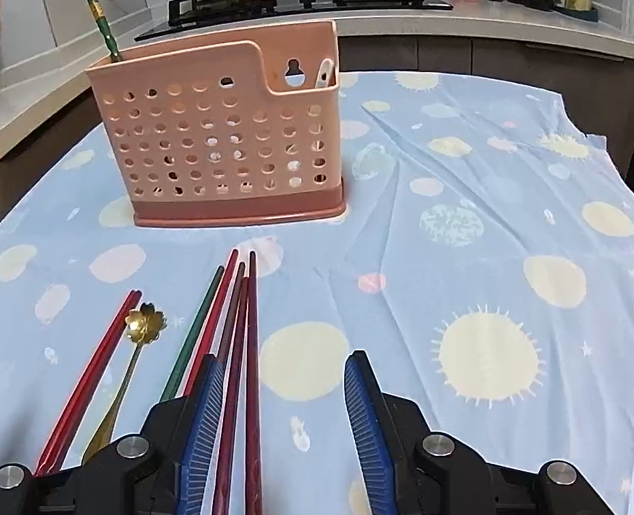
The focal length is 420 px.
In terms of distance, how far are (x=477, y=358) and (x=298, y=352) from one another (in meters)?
0.104

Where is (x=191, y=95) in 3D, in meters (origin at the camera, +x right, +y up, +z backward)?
(-0.085, 0.113, -0.268)

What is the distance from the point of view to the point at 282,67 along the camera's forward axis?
1.028 ft

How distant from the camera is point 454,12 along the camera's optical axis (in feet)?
2.573

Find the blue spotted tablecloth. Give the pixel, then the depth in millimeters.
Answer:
[483, 240], 301 millimeters

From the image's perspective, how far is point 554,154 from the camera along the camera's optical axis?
1.296 ft

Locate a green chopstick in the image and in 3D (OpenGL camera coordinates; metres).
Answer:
(102, 24), at (-0.177, 0.200, -0.284)

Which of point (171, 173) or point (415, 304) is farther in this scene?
point (171, 173)

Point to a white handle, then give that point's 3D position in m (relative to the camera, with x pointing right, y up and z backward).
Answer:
[324,71], at (0.008, 0.146, -0.309)

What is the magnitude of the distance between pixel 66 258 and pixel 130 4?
120.0cm

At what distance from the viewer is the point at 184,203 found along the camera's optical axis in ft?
1.090

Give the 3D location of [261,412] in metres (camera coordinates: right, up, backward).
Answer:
(-0.028, -0.082, -0.211)

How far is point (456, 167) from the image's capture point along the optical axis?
0.382m

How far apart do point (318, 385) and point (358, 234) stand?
0.132m

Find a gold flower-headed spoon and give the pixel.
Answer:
(134,350)

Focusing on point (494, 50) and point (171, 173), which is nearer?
point (171, 173)

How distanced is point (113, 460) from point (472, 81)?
618 mm

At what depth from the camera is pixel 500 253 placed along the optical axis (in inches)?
11.37

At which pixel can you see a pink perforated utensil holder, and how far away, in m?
(221,138), 0.291 m

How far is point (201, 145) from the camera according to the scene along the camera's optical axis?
29.5 cm

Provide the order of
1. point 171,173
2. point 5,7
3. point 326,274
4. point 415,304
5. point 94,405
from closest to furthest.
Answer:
point 94,405, point 415,304, point 326,274, point 171,173, point 5,7

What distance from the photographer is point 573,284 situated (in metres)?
0.260
